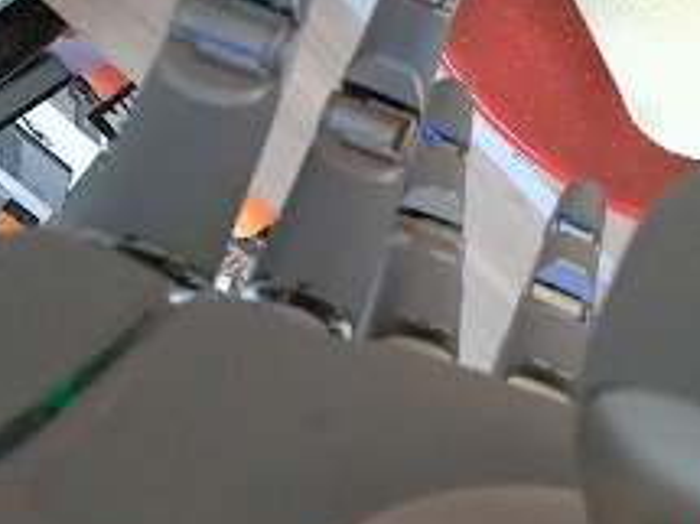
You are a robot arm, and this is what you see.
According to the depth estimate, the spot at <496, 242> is 38.9 cm from the camera.
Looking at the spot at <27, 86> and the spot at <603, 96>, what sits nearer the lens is the spot at <603, 96>.
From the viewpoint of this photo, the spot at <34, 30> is 56.8 cm away.
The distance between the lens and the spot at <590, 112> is 21.3 cm.
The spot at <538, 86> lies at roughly 21.5 cm from the camera.
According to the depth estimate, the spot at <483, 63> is 21.3 cm from the camera.
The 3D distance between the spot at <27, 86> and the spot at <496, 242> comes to 46.6 cm.
